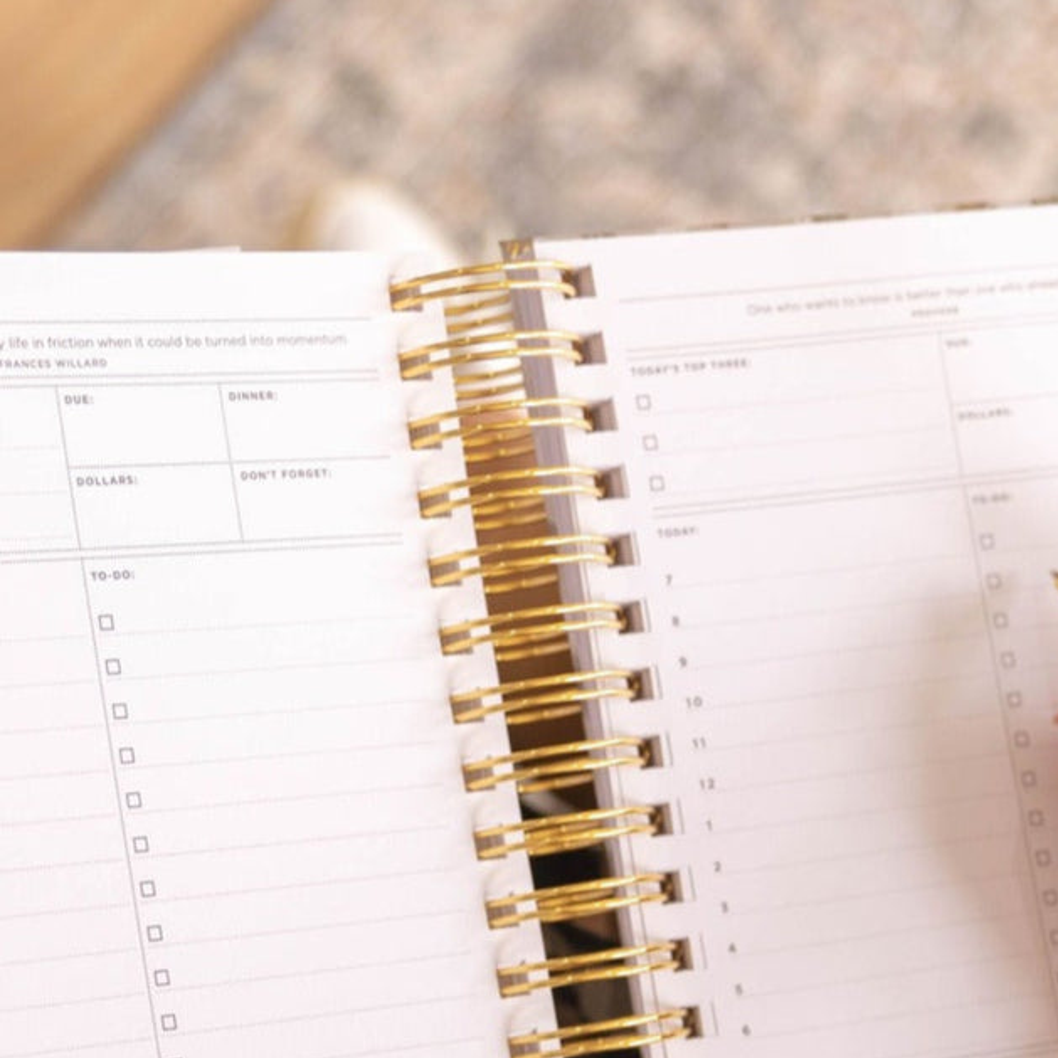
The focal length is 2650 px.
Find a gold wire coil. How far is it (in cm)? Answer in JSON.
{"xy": [520, 559], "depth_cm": 49.8}
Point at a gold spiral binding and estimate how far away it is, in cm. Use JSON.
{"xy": [550, 767], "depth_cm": 48.4}
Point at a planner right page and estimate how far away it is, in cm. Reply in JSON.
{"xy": [927, 712], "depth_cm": 50.6}
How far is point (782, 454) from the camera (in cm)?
50.3
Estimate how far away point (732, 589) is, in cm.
49.9
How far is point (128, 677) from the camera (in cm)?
46.6
